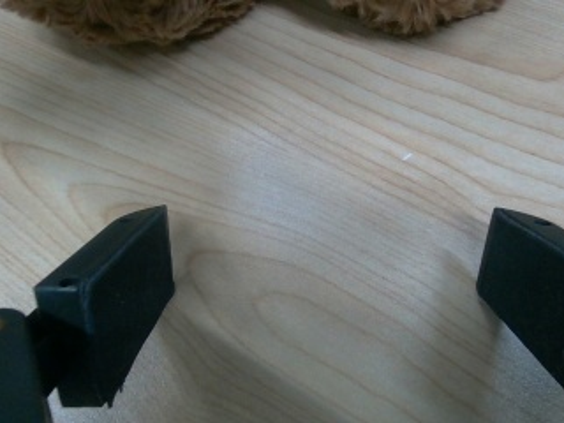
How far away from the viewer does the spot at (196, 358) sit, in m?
The spot at (196, 358) sits about 0.097m away.
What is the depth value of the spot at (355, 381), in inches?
The camera is 3.7in from the spot at (355, 381).
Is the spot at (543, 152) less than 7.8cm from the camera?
no
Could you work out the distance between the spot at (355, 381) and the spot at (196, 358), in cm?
Approximately 4.0cm.
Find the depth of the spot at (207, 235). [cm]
Maybe 11.1cm.
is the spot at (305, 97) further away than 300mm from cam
no
